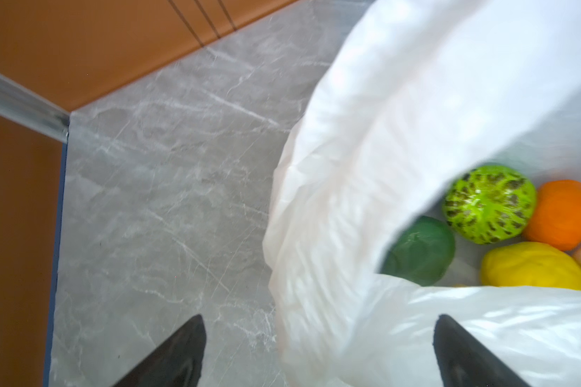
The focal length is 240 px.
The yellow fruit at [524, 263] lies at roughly 19.5 centimeters from the camera.
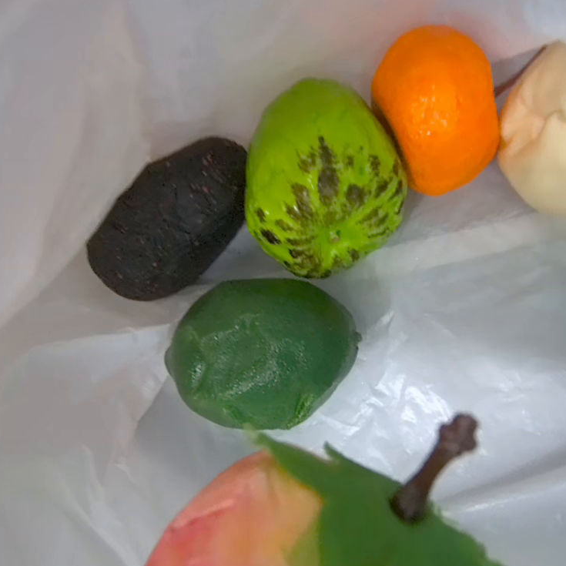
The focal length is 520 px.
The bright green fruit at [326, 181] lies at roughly 19.8 centimeters from the camera.
